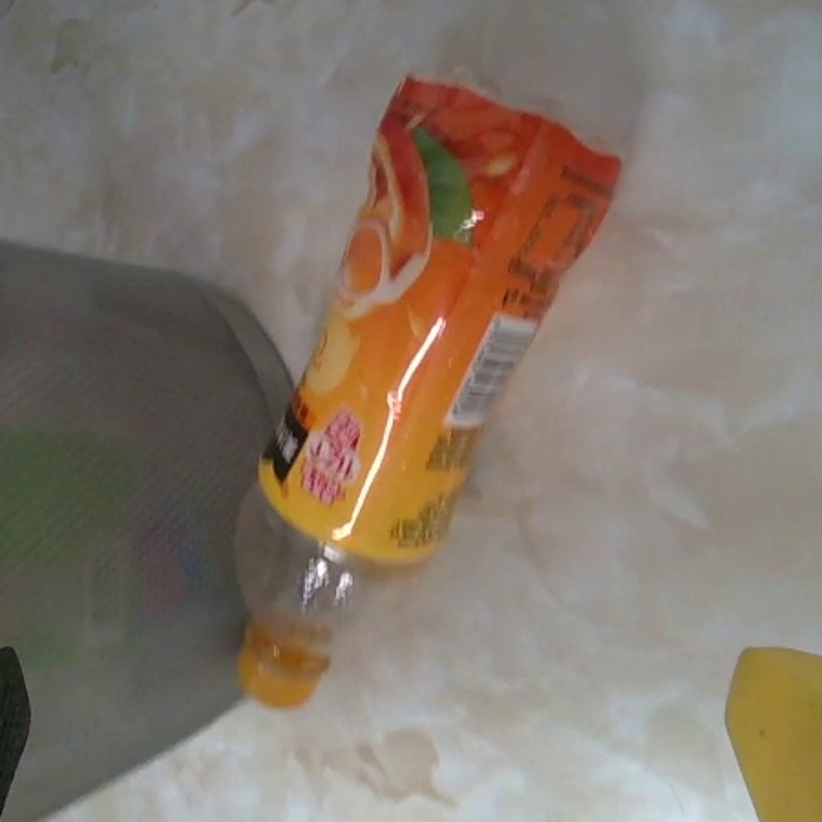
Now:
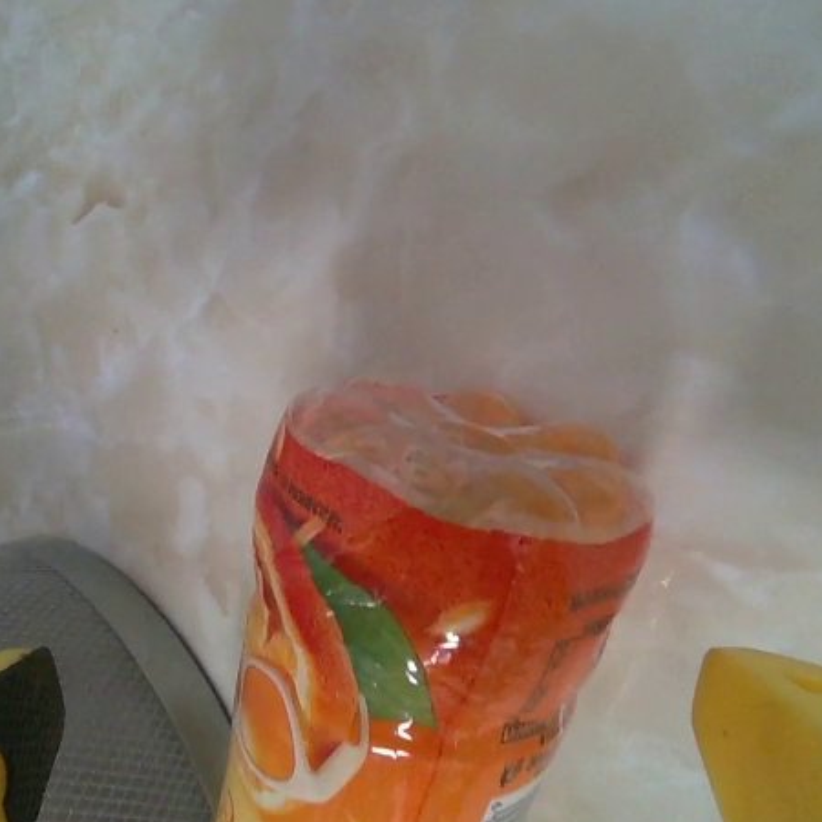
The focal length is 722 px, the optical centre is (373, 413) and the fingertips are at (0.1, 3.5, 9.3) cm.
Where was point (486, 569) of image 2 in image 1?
[517, 133]
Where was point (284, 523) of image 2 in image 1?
[400, 124]
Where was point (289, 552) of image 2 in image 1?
[401, 138]
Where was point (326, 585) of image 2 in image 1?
[422, 148]
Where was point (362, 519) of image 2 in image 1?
[450, 107]
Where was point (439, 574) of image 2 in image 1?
[489, 134]
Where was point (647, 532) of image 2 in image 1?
[617, 165]
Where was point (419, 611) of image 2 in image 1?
[475, 157]
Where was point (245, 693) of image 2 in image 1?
[351, 249]
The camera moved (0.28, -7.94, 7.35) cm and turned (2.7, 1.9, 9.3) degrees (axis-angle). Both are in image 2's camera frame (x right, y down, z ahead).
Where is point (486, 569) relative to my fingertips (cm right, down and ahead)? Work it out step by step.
Match in image 1: (517, 133)
Lens distortion: small
With the camera's turn undone = (517, 133) rotated by (-2.7, -1.9, -9.3) degrees = (447, 156)
Shift in y = 156 - 569 = -413 px
Pixels from centre = 156 - 413 = -257 px
Depth = (focal length × move down - pixels from centre × move ahead) / shift = (722 × (-7.94) - (-257) × 7.35) / (-413) = (-5732.68 - (-1888.95)) / (-413) = -3843.73 / (-413) = 9.3 cm
Right of the camera = (x - centre x) × depth / focal length = (486 - 373) × 9.3 / 722 = 1.5 cm
Down from the camera = (y - centre y) × depth / focal length = (569 - 413) × 9.3 / 722 = 2.0 cm
Offset = (right, down, depth) - fingertips = (1.5, 2.0, 9.3) - (0.1, 3.5, 9.3) = (1.4, -1.5, 0.0) cm
Between the fingers? maybe
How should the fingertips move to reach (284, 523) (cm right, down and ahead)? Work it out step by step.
Match in image 1: (400, 124)
Lens distortion: small
With the camera's turn undone = (400, 124) rotated by (-2.7, -1.9, -9.3) degrees = (332, 164)
Shift in y = 164 - 523 = -359 px
Pixels from centre = 164 - 413 = -249 px
Depth = (focal length × move down - pixels from centre × move ahead) / shift = (722 × (-7.94) - (-249) × 7.35) / (-359) = (-5732.68 - (-1830.15)) / (-359) = -3902.53 / (-359) = 10.9 cm
Right of the camera = (x - centre x) × depth / focal length = (284 - 373) × 10.9 / 722 = -1.3 cm
Down from the camera = (y - centre y) × depth / focal length = (523 - 413) × 10.9 / 722 = 1.7 cm
Offset = (right, down, depth) - fingertips = (-1.3, 1.7, 10.9) - (0.1, 3.5, 9.3) = (-1.4, -1.8, 1.6) cm
Between the fingers? no
